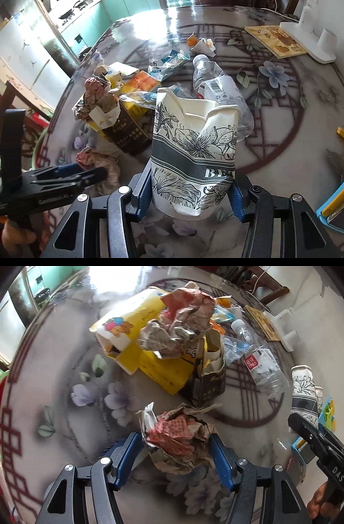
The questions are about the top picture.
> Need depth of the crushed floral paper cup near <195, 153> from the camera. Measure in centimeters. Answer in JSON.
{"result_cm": 8.7}
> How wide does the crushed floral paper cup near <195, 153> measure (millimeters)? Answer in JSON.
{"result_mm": 53}
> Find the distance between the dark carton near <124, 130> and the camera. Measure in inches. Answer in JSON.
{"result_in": 7.7}
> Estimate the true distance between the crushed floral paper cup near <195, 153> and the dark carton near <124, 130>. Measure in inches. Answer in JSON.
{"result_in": 5.7}
